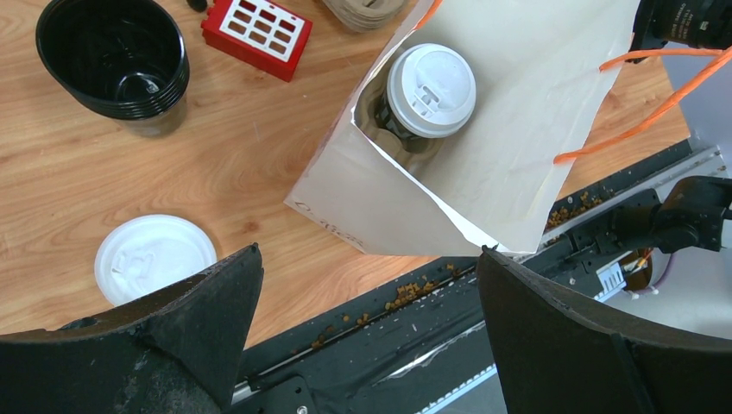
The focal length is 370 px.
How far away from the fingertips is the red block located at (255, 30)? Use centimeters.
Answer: roughly 33.6 centimeters
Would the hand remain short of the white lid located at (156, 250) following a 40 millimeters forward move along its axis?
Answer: yes
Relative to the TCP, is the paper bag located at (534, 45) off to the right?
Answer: yes
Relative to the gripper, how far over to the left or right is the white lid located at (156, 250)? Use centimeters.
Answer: left 19.3 centimeters
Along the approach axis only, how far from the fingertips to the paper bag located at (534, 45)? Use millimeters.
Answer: roughly 227 millimeters
